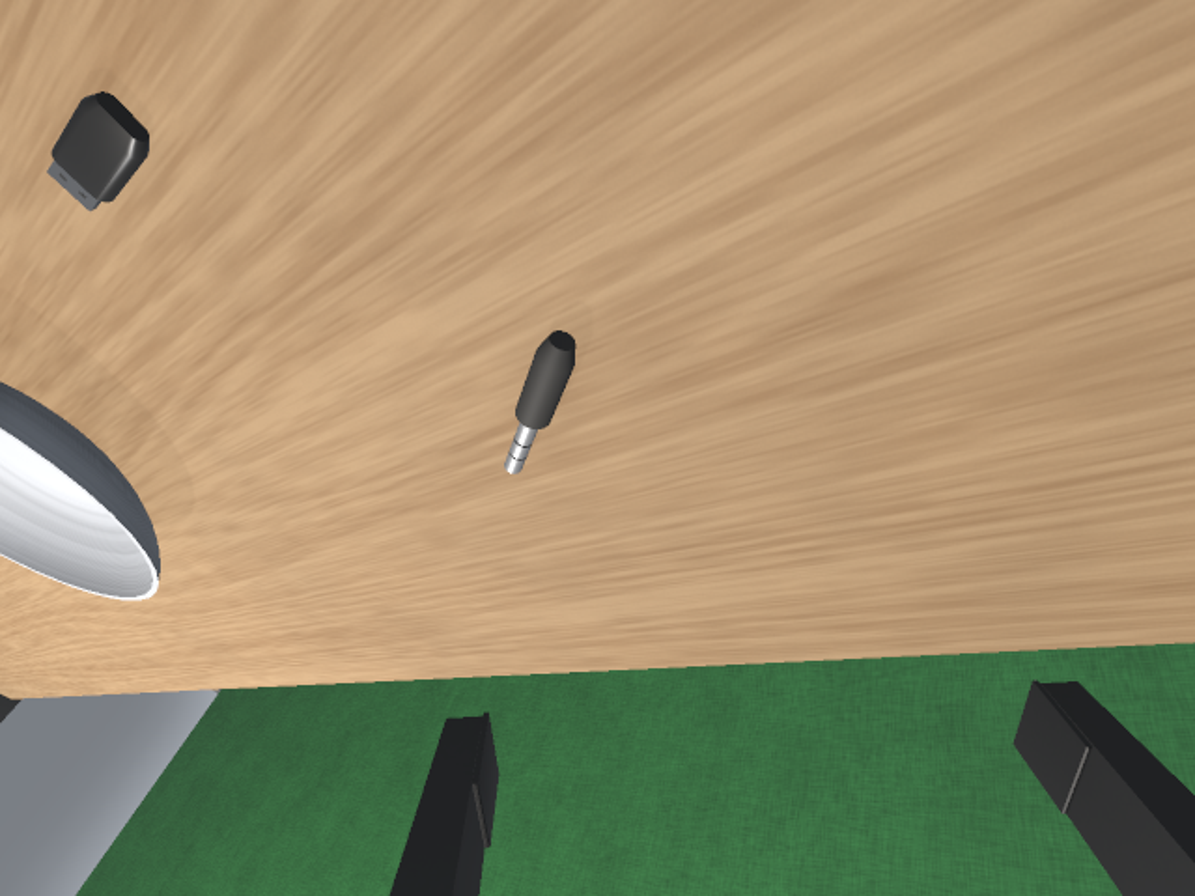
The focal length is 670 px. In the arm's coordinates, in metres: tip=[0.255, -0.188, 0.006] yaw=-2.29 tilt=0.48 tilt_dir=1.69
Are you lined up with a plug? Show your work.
Plug: at (540, 394)
Spot straight below the gripper: (799, 423)
Offset right in the picture: about -0.073 m
Offset up in the picture: about 0.005 m
Picture right, in the arm's axes = (cos(yaw), sin(yaw)) = (cos(-2.29), sin(-2.29)) = (-0.659, -0.752)
Picture up, in the arm's axes = (-sin(yaw), cos(yaw)) = (0.752, -0.659)
Move = offset right * picture right + offset up * picture up = -0.073 * (-0.659, -0.752) + 0.005 * (0.752, -0.659) = (0.052, 0.052) m
New position = tip + move = (0.255, -0.188) + (0.052, 0.052) = (0.307, -0.136) m
Length of the move = sqrt(0.052^2 + 0.052^2) = 0.074 m
Lined up (within 0.02 m)? 0.074 >= 0.02, so no
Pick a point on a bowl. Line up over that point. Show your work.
Bowl: at (64, 514)
Spot straight below the gripper: (799, 423)
Offset right in the picture: about -0.383 m
Offset up in the picture: about -0.158 m
Picture right, in the arm's axes = (cos(yaw), sin(yaw)) = (cos(-2.29), sin(-2.29)) = (-0.659, -0.752)
Picture up, in the arm's axes = (-sin(yaw), cos(yaw)) = (0.752, -0.659)
Move = offset right * picture right + offset up * picture up = -0.383 * (-0.659, -0.752) + (-0.158) * (0.752, -0.659) = (0.134, 0.392) m
New position = tip + move = (0.255, -0.188) + (0.134, 0.392) = (0.389, 0.204) m
Length of the move = sqrt(0.134^2 + 0.392^2) = 0.414 m
Already lined up (within 0.02 m)? 0.414 >= 0.02, so no
